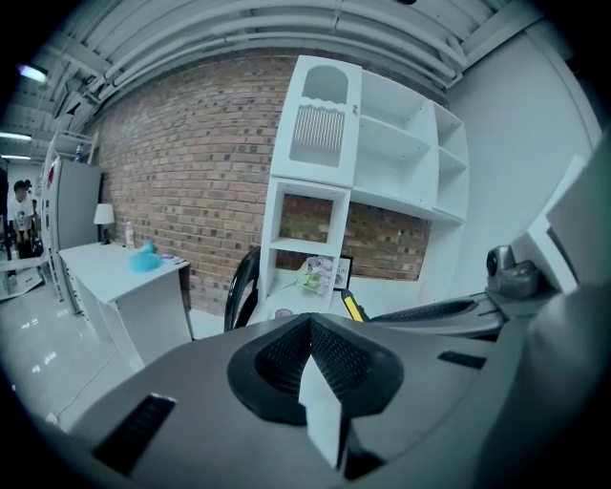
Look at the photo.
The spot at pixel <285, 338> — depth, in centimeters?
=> Its depth is about 7.0 centimeters.
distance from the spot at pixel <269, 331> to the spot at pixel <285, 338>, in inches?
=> Estimated: 0.4 inches.
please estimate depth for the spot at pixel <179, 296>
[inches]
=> Roughly 29.4 inches.
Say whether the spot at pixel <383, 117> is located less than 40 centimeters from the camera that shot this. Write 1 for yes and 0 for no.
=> 0
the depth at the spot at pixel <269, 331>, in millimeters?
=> 72 millimeters from the camera.
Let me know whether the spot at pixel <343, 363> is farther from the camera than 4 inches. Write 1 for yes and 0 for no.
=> 0
